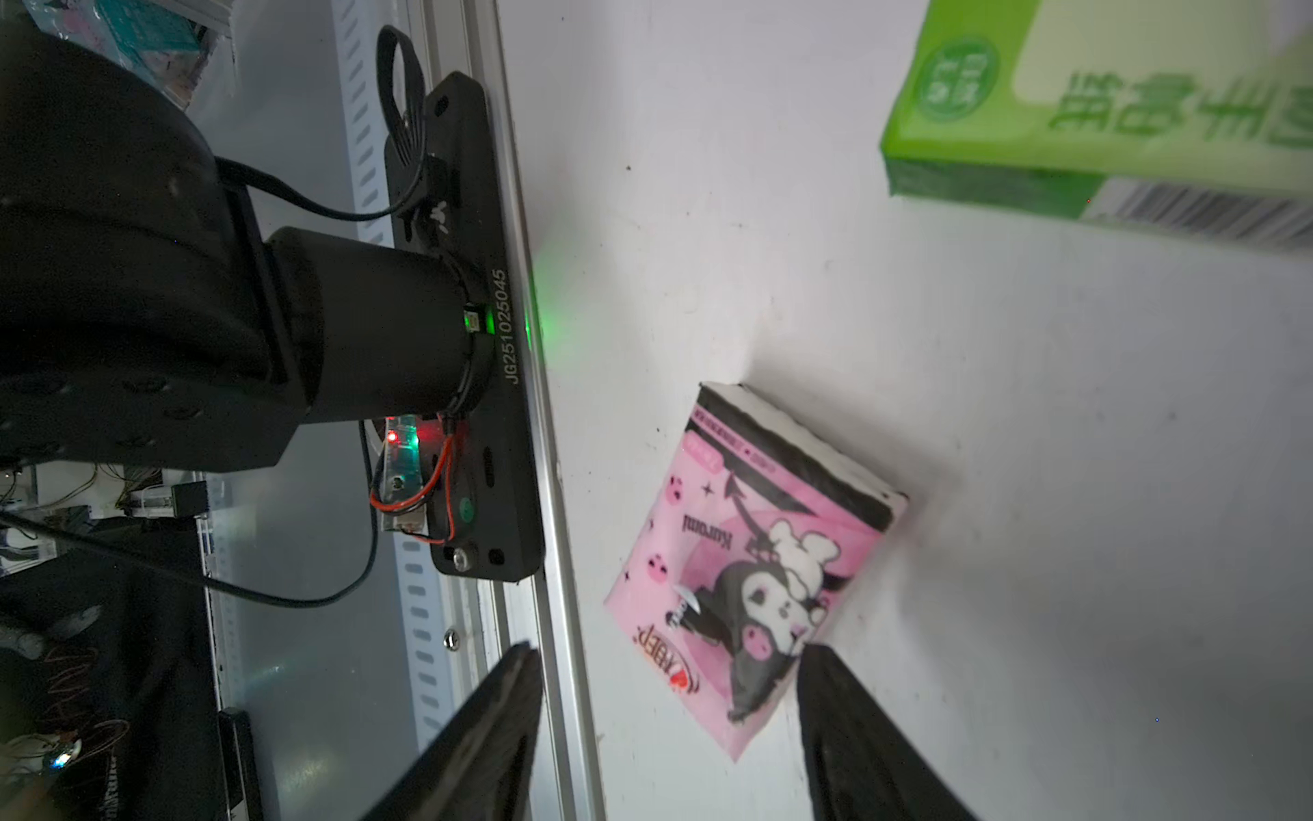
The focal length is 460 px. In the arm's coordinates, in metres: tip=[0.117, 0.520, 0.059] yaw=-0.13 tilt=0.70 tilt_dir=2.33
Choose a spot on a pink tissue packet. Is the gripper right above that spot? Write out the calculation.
Pink tissue packet: at (753, 561)
Going straight down, the gripper lands at: (708, 625)
Gap right in the picture ≈ 0.011 m
Gap up in the picture ≈ 0.017 m
Picture right, in the arm's axes = (cos(yaw), sin(yaw)) = (cos(-0.13), sin(-0.13)) = (0.992, -0.130)
Picture up, in the arm's axes = (-sin(yaw), cos(yaw)) = (0.130, 0.992)
Move = gap right × picture right + gap up × picture up = 0.011 × (0.992, -0.130) + 0.017 × (0.130, 0.992) = (0.013, 0.015) m
Target = tip + move = (0.117, 0.520) + (0.013, 0.015) = (0.130, 0.535) m
Distance to move = √(0.013² + 0.015²) = 0.01985 m
Lined up (within 0.02 m)? 0.01985 < 0.02, so yes
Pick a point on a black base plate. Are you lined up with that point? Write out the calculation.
Black base plate: at (496, 320)
Going straight down, the gripper lands at: (708, 625)
Gap right in the picture ≈ -0.104 m
Gap up in the picture ≈ 0.079 m
Picture right, in the arm's axes = (cos(yaw), sin(yaw)) = (cos(-0.13), sin(-0.13)) = (0.992, -0.130)
Picture up, in the arm's axes = (-sin(yaw), cos(yaw)) = (0.130, 0.992)
Move = gap right × picture right + gap up × picture up = -0.104 × (0.992, -0.130) + 0.079 × (0.130, 0.992) = (-0.093, 0.092) m
Target = tip + move = (0.117, 0.520) + (-0.093, 0.092) = (0.024, 0.612) m
Distance to move = √((-0.093)² + 0.092²) = 0.131 m
Lined up (within 0.02 m)? 0.131 ≥ 0.02, so no
